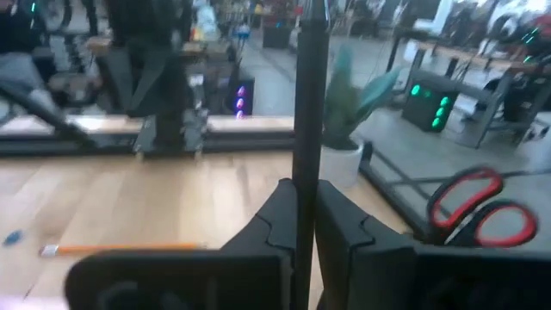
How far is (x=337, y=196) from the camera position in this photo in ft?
0.294

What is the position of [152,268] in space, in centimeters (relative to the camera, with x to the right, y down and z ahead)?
(-1.5, 1.4, 3.5)

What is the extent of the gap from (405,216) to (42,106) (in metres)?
0.617

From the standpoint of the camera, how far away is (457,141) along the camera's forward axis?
295.7 cm

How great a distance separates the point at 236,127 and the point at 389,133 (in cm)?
270.9

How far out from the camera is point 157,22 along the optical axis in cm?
27.0

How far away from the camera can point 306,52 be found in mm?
85

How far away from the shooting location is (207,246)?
35.8cm

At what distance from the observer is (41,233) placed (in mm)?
348

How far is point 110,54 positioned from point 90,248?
23.2cm

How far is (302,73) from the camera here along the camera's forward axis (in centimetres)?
8.8

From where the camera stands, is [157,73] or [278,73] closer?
[157,73]

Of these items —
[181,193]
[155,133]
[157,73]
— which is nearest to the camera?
[157,73]

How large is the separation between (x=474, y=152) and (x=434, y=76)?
97.2 centimetres

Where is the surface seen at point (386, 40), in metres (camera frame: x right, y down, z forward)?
(1.707, -1.713, 4.209)

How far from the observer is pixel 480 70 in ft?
9.845

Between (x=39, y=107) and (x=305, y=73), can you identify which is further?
(x=39, y=107)

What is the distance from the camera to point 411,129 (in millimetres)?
3137

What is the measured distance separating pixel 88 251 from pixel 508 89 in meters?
3.428

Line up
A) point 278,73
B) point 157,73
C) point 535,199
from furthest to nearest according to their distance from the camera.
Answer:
point 278,73, point 535,199, point 157,73

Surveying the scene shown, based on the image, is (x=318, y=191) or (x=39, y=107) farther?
(x=39, y=107)

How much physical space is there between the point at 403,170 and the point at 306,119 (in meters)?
2.462

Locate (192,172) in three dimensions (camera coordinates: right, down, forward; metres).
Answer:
(-0.147, 0.033, 0.501)
